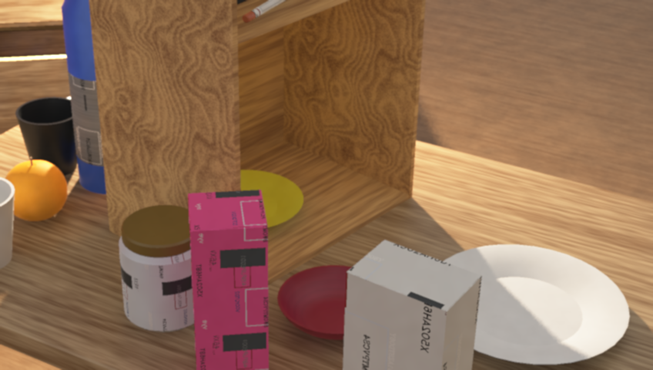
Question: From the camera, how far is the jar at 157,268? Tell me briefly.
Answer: 1.09 m or so.

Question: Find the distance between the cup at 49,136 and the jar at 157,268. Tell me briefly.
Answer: Looks like 0.36 m.

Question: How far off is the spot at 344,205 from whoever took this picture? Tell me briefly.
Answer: 1.35 m, roughly.

